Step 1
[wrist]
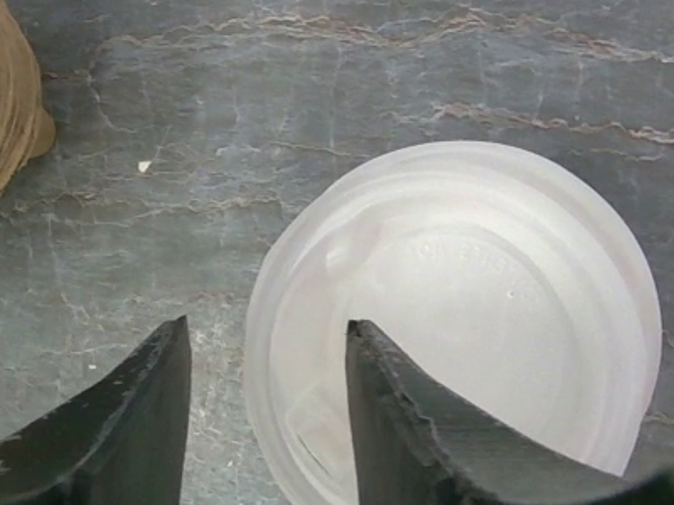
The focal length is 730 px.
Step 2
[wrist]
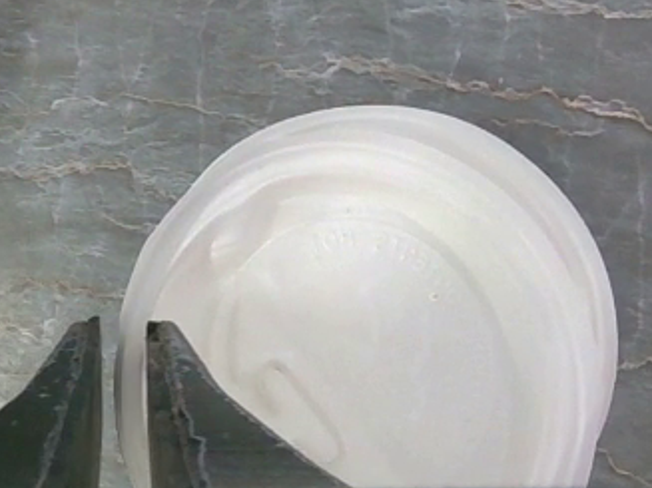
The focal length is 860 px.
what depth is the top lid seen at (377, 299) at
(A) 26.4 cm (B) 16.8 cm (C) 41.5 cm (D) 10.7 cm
(B) 16.8 cm
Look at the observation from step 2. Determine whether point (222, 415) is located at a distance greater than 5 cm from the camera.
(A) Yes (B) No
(A) Yes
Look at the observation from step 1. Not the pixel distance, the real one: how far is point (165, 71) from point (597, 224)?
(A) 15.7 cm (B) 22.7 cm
(A) 15.7 cm
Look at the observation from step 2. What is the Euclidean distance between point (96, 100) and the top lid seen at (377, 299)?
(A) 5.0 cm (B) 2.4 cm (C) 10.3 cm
(C) 10.3 cm
